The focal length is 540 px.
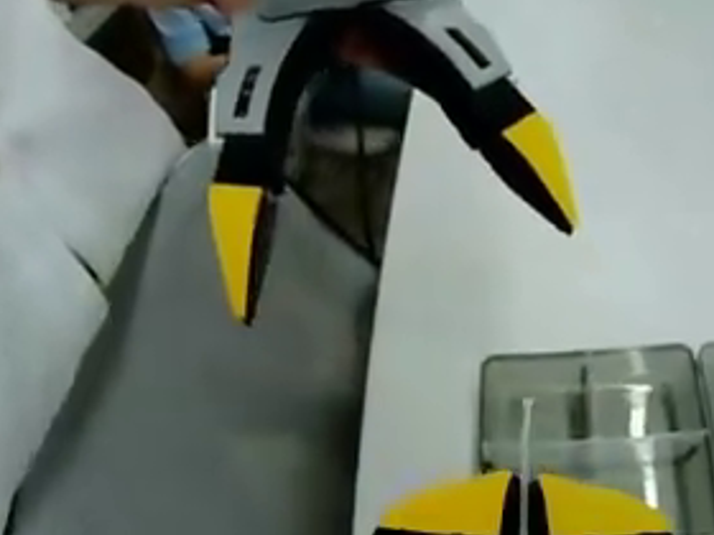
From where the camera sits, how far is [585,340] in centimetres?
31.0

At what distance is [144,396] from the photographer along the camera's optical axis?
257 millimetres

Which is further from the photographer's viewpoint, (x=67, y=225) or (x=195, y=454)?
(x=195, y=454)

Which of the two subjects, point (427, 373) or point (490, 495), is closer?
point (490, 495)

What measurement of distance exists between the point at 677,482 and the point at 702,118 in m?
0.318

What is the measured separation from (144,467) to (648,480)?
263 mm

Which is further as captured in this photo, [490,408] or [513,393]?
[513,393]

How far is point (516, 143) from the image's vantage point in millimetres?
197

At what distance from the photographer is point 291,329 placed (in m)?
0.330

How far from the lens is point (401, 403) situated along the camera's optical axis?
12.86 inches

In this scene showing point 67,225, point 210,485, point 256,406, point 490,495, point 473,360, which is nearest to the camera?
point 490,495

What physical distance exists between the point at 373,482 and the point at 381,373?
72 millimetres

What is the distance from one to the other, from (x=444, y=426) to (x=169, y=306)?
17.0 cm

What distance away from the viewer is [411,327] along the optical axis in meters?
0.356

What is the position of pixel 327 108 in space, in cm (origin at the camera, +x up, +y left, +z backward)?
(30.5, 6.7, -102.7)

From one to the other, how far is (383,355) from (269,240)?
165 millimetres

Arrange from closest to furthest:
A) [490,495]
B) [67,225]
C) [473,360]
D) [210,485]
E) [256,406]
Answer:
1. [490,495]
2. [67,225]
3. [210,485]
4. [256,406]
5. [473,360]

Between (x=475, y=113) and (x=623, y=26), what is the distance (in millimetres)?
418

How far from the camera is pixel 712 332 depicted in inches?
11.05

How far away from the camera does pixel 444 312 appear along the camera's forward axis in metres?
0.354

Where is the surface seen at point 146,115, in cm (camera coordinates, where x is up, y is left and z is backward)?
(8.2, 12.6, -28.8)

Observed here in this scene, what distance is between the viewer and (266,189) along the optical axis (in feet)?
0.658

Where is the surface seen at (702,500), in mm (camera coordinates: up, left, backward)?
(-123, -162, -212)
